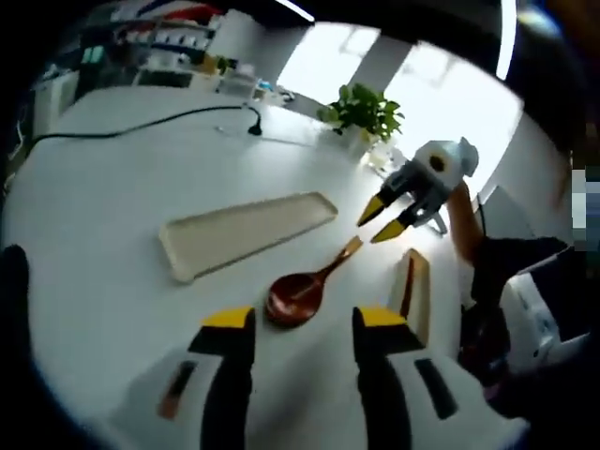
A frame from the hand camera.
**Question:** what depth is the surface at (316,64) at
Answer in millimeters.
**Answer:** 2748 mm

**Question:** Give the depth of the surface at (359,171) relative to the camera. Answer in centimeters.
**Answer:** 63.9 cm

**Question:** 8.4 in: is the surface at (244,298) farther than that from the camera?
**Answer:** No

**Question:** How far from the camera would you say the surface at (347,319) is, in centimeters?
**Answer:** 16.2 cm

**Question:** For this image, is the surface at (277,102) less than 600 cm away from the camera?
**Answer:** Yes

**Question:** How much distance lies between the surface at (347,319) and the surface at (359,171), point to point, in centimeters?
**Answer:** 56.5 cm

